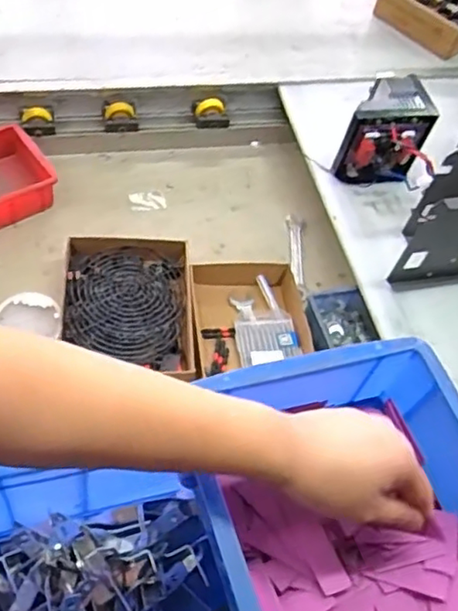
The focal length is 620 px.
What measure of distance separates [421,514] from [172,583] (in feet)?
0.819

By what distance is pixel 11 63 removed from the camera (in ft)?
3.168

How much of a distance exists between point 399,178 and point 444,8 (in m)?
0.461

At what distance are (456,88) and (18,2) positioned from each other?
785 mm

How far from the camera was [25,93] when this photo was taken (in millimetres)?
936

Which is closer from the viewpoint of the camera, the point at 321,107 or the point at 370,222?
the point at 370,222

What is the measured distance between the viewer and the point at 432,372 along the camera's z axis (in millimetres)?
489

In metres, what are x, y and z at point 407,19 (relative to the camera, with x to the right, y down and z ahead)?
(0.313, -0.509, 1.183)

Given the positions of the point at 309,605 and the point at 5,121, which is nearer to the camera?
the point at 309,605

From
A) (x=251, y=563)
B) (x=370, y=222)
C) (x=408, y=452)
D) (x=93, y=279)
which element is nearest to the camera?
(x=408, y=452)

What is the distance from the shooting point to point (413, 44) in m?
1.156

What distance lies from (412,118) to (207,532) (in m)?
0.613

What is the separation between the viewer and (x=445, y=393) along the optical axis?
1.580ft

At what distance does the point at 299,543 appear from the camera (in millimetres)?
426

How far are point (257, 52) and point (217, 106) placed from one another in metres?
0.136

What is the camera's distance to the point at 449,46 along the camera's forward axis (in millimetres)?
1156

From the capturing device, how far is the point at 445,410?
0.485 metres

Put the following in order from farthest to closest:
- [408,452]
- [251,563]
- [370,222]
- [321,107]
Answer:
1. [321,107]
2. [370,222]
3. [251,563]
4. [408,452]

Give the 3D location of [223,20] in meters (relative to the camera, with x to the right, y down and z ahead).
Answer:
(-0.016, -0.531, 1.194)

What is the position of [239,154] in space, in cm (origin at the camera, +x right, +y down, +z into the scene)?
(1.3, -24.4, 102.9)

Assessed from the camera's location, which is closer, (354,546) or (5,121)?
(354,546)

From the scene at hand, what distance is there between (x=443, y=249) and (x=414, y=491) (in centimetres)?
48.8

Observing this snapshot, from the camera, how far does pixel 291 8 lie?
121.6 cm
